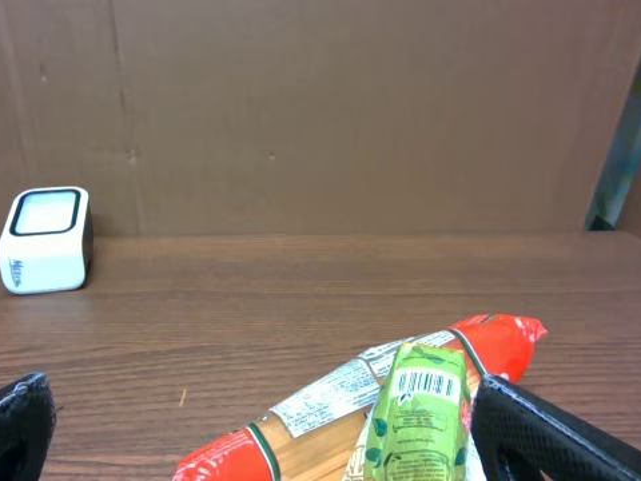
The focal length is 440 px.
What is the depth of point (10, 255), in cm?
47.6
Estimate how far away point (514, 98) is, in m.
0.576
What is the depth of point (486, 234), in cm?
64.0
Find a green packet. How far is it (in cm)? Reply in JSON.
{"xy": [419, 413], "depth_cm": 22.0}
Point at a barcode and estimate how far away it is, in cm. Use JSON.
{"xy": [419, 381], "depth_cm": 23.8}
